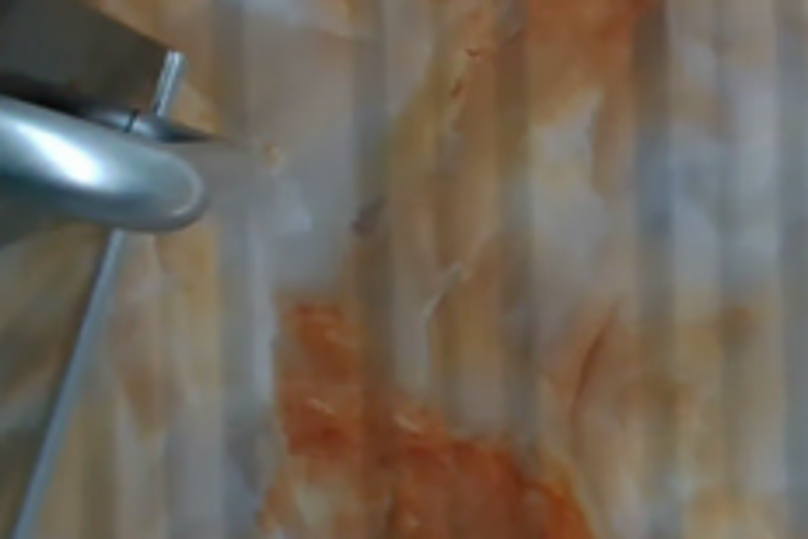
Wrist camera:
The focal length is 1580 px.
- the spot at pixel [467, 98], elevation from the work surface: 0.0 cm
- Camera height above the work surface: 44.6 cm
